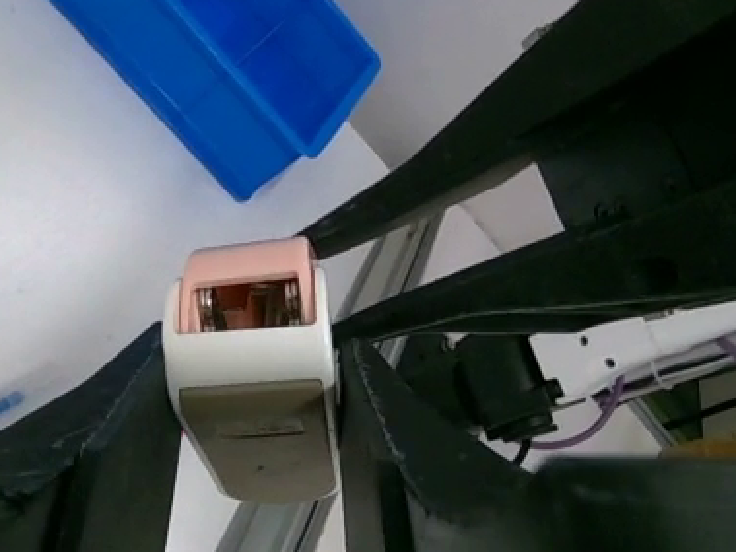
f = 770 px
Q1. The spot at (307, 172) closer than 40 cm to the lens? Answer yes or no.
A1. No.

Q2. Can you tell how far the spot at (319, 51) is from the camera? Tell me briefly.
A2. 71.4 cm from the camera.

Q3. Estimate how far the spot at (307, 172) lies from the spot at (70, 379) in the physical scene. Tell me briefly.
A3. approx 33.1 cm

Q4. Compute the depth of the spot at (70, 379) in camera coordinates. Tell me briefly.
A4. 44.1 cm from the camera.

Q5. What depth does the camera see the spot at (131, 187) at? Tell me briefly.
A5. Looks like 53.7 cm.

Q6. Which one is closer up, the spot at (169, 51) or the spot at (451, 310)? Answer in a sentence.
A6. The closer one is the spot at (451, 310).

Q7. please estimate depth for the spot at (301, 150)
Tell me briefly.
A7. About 56.4 cm.

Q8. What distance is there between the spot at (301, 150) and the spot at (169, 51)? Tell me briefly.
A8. About 12.2 cm.

